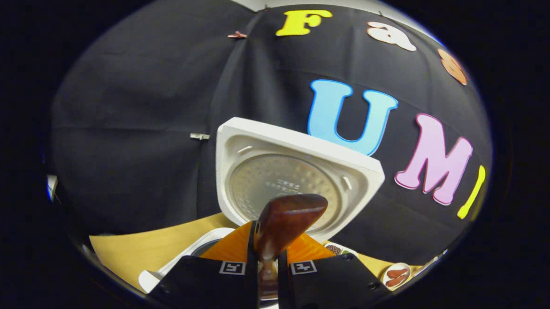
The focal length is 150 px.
the point at 293,250 camera range (millimeters):
83
the point at 382,143 camera range (millimeters):
422
depth to the point at 392,163 (millimeters):
406
range to the point at 197,227 (millimeters):
371
